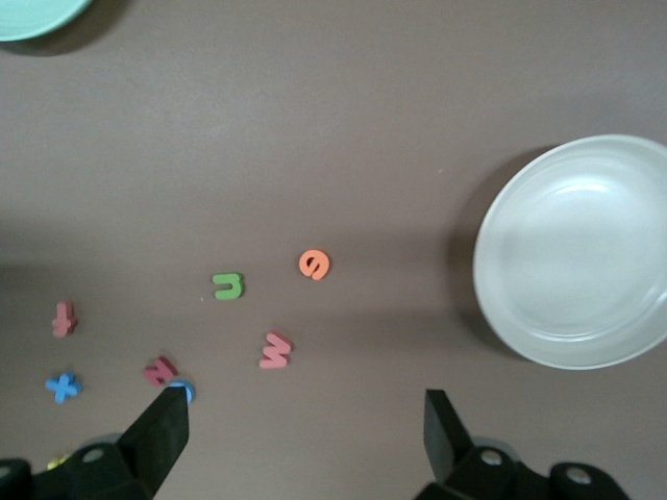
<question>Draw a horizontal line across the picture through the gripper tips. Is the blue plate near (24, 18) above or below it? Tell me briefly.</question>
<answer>The blue plate near (24, 18) appears above the gripper tips in the picture.</answer>
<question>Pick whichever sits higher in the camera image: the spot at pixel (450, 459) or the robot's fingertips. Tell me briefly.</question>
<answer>The robot's fingertips are higher in the camera image.</answer>
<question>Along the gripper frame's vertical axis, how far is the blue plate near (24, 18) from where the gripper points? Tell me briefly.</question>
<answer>Roughly 22.1 cm up.</answer>
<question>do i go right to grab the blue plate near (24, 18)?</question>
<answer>no</answer>
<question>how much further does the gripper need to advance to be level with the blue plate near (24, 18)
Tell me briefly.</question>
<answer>Approx. 17.4 cm.</answer>
